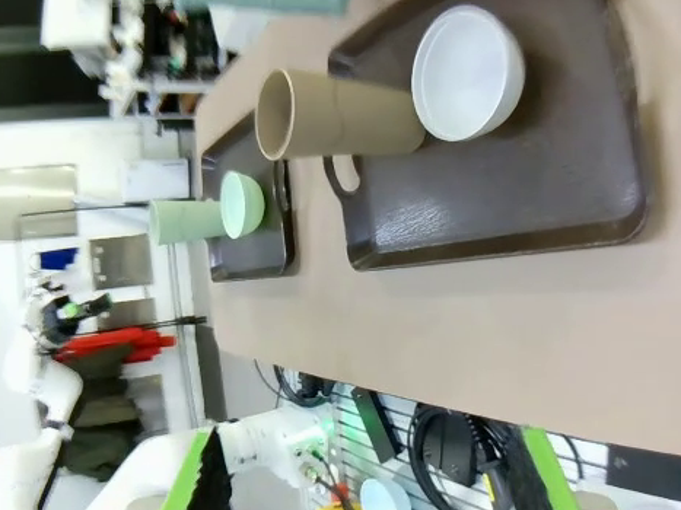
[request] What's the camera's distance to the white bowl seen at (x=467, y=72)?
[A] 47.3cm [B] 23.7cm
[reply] [A] 47.3cm
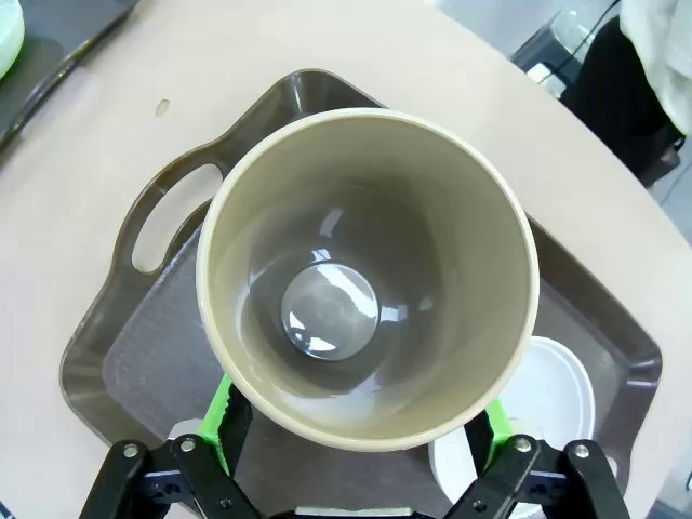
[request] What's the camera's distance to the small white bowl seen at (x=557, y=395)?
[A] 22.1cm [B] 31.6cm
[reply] [A] 22.1cm
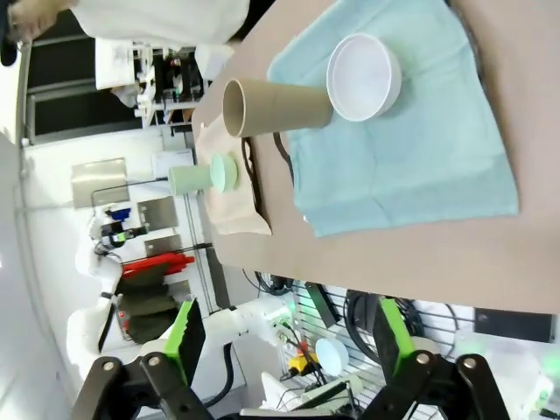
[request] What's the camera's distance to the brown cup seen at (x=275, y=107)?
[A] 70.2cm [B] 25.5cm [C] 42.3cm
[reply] [C] 42.3cm
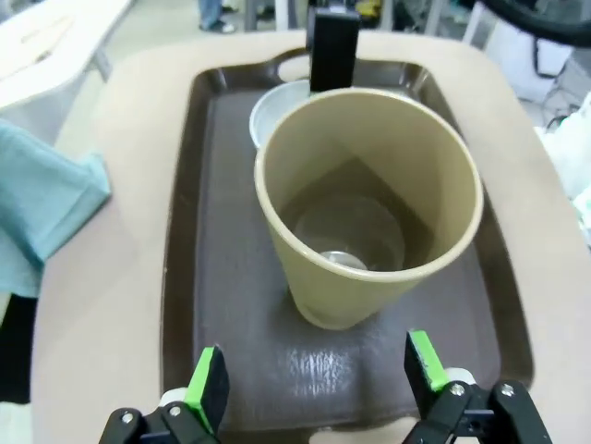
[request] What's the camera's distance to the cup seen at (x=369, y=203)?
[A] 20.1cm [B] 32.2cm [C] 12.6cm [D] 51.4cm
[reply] [A] 20.1cm
